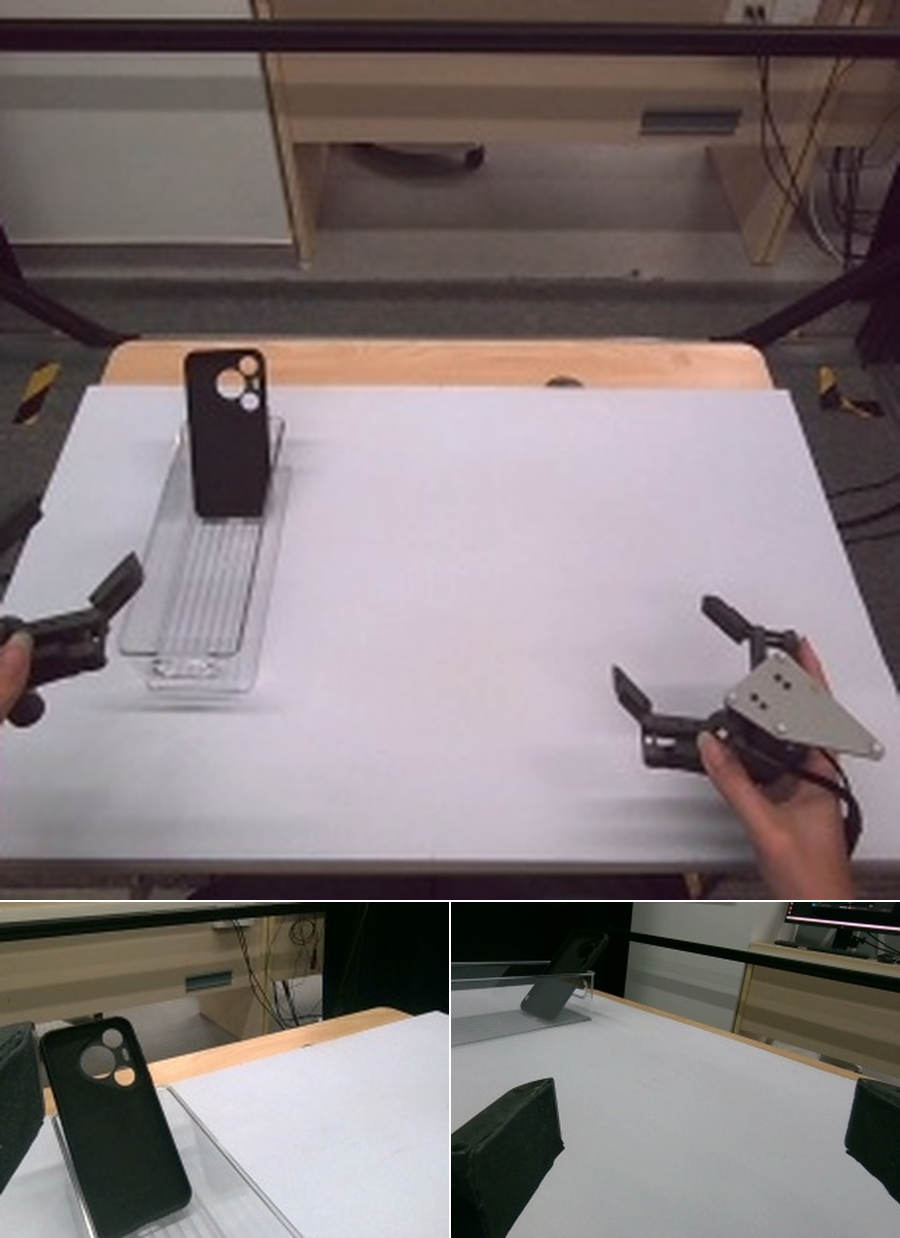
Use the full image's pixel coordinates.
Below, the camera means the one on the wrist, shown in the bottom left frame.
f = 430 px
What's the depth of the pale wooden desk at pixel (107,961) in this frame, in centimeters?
150.2 centimeters.

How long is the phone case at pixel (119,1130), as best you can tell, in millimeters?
167 millimeters.

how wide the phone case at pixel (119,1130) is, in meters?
0.078 meters.

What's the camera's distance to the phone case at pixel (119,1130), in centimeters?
33.9 centimeters.

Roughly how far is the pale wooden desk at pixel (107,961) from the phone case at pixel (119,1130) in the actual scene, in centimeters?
122.2 centimeters.

